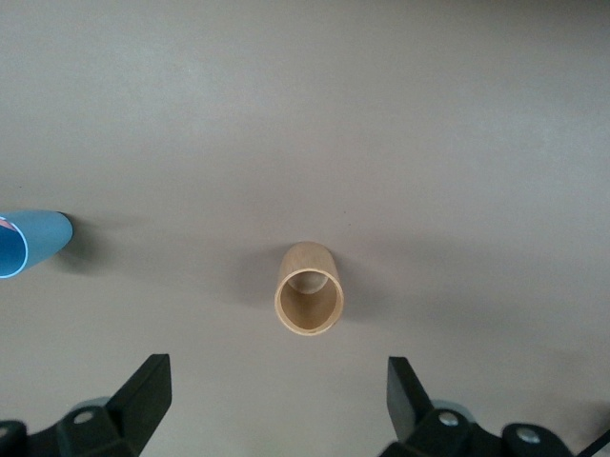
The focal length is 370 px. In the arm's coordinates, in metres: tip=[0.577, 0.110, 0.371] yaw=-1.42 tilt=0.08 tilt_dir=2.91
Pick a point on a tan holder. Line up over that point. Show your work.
Tan holder: pixel (310, 299)
Spot straight below the gripper: (304, 222)
Error right in the image ≈ 0.008 m
Error up in the image ≈ -0.103 m
Image right, in the arm's axes = (cos(yaw), sin(yaw)) = (cos(-1.42), sin(-1.42)) = (0.150, -0.989)
Image up, in the arm's axes = (-sin(yaw), cos(yaw)) = (0.989, 0.150)
Move = error right × image right + error up × image up = 0.008 × (0.150, -0.989) + (-0.103) × (0.989, 0.150) = (-0.101, -0.023) m
Target = tip + move = (0.577, 0.110) + (-0.101, -0.023) = (0.476, 0.087) m
Length of the move = √((-0.101)² + (-0.023)²) = 0.104 m
Already lined up (within 0.02 m)? 0.104 ≥ 0.02, so no
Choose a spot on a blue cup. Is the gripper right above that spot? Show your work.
Blue cup: pixel (32, 235)
Spot straight below the gripper: (304, 222)
Error right in the image ≈ -0.331 m
Error up in the image ≈ 0.005 m, after correcting for the viewing angle (in raw pixels, the point is below the landing spot)
Image right, in the arm's axes = (cos(yaw), sin(yaw)) = (cos(-1.42), sin(-1.42)) = (0.150, -0.989)
Image up, in the arm's axes = (-sin(yaw), cos(yaw)) = (0.989, 0.150)
Move = error right × image right + error up × image up = -0.331 × (0.150, -0.989) + 0.005 × (0.989, 0.150) = (-0.045, 0.328) m
Target = tip + move = (0.577, 0.110) + (-0.045, 0.328) = (0.532, 0.438) m
Length of the move = √((-0.045)² + 0.328²) = 0.331 m
Lined up (within 0.02 m)? 0.331 ≥ 0.02, so no
